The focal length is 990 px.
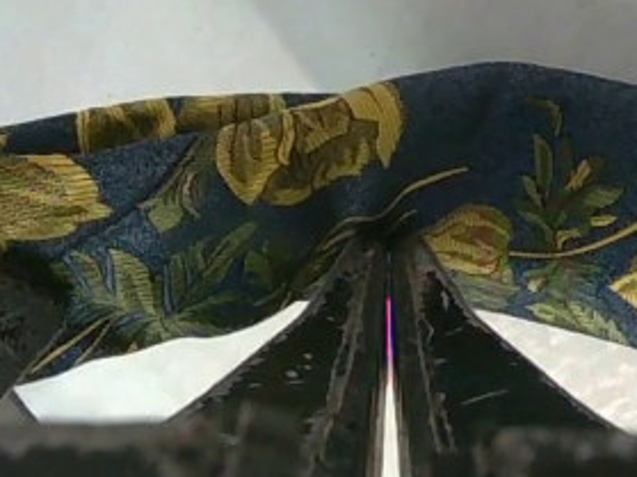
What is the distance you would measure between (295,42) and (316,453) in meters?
0.108

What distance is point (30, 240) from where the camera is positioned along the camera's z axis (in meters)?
0.125

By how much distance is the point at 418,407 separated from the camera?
0.086 meters

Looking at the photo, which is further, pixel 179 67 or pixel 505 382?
pixel 179 67

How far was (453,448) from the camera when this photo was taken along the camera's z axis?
0.074 metres

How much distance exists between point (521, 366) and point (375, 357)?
0.015 metres

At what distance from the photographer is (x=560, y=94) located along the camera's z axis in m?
0.138

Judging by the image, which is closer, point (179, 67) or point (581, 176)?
point (581, 176)

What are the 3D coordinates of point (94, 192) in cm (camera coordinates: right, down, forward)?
(-2.7, -0.6, 12.4)

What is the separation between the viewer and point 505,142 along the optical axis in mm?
141

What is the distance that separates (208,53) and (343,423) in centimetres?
11.4

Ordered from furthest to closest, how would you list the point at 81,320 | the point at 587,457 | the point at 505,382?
the point at 81,320, the point at 505,382, the point at 587,457

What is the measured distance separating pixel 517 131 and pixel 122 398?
13.4cm

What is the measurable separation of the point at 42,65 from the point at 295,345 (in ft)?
0.421

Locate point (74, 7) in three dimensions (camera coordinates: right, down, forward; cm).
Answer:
(-4.8, -4.6, 19.6)

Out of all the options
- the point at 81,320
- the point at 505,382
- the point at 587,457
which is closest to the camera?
the point at 587,457

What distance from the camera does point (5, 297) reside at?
0.122 meters

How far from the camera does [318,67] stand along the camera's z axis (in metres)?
0.171

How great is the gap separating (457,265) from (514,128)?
22mm

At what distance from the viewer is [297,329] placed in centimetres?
10.7

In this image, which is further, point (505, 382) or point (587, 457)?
point (505, 382)

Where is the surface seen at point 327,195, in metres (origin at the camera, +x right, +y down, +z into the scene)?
(0.002, -0.006, 0.135)

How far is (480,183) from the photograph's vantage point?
142 mm
